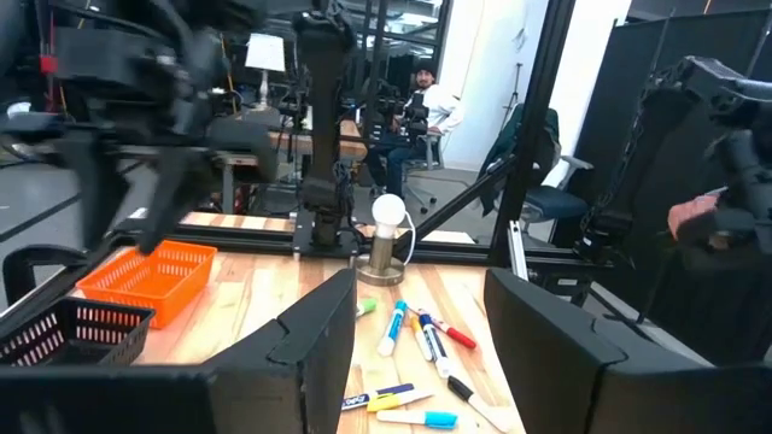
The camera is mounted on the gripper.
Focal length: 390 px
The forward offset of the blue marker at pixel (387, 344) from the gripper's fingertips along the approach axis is 13.2 inches.
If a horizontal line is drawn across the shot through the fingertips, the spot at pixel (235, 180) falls above it.
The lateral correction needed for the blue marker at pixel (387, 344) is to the left.
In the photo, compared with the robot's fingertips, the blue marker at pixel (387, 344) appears lower.
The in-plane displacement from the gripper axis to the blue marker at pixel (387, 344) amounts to 0.5 inches to the left and 10.8 inches down.
